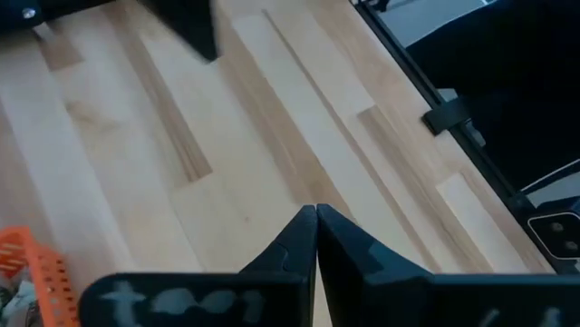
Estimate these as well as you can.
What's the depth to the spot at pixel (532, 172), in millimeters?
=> The spot at pixel (532, 172) sits about 598 millimeters away.
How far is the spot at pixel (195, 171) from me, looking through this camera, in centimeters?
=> I'd say 26.0 centimeters.
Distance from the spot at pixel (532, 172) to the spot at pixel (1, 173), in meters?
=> I get 0.817 meters.
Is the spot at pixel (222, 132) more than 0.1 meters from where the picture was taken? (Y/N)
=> Y
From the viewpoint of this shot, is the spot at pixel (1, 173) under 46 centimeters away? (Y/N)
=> Y
